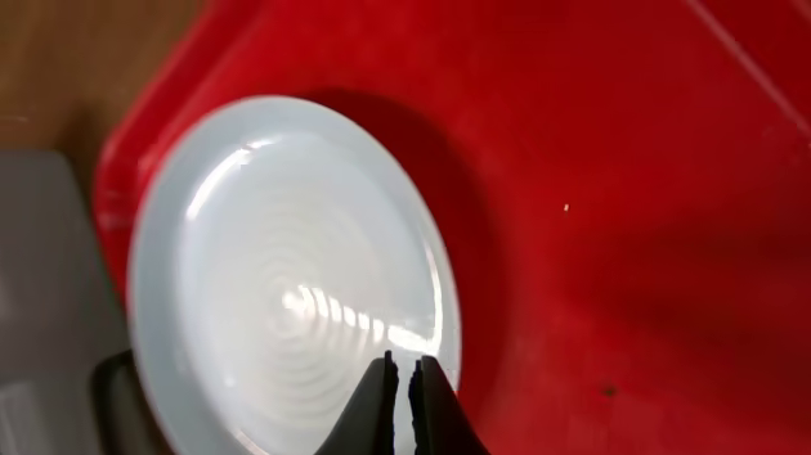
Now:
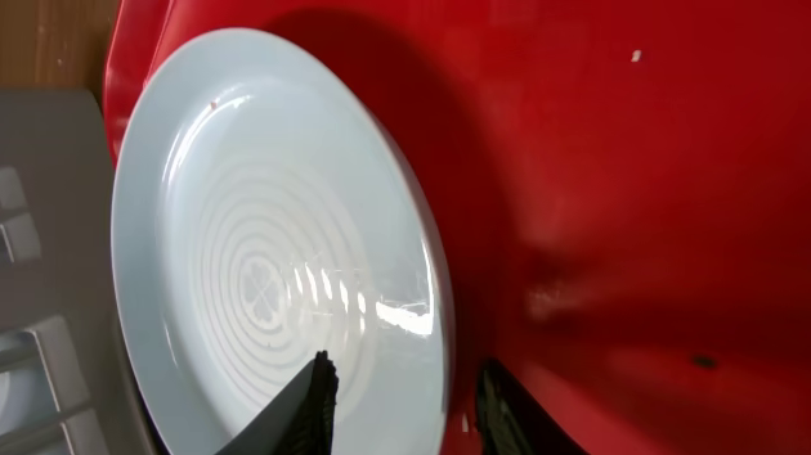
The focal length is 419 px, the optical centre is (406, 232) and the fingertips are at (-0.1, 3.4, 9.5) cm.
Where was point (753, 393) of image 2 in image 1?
[638, 413]
